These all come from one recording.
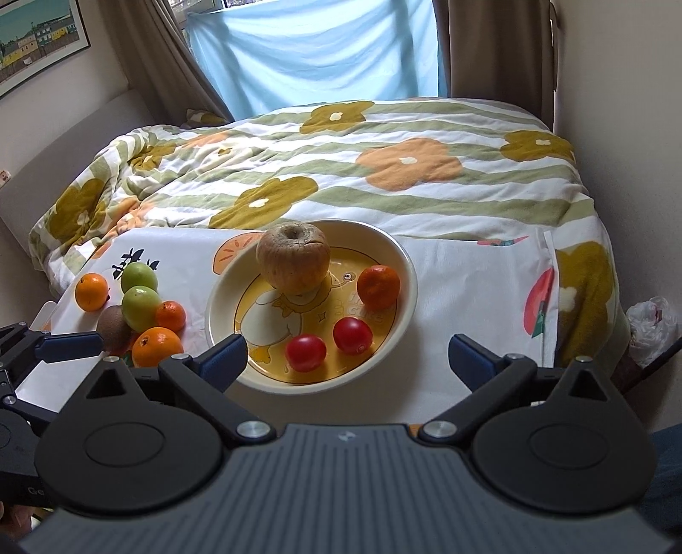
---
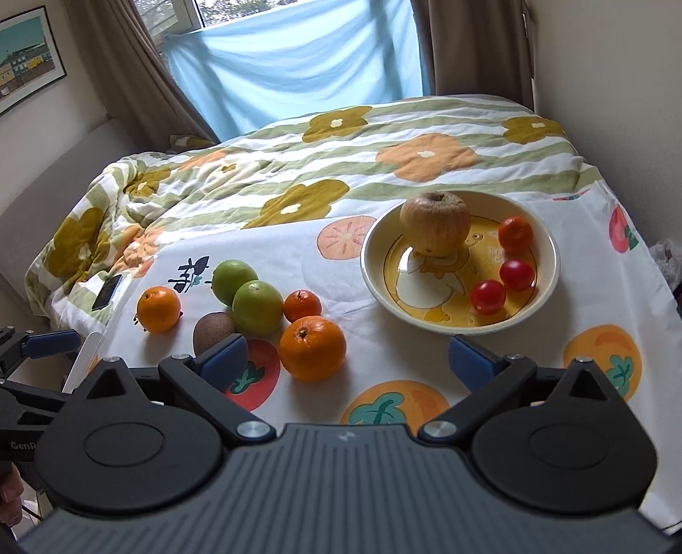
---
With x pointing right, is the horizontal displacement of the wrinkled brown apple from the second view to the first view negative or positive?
negative
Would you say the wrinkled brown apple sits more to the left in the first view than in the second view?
yes
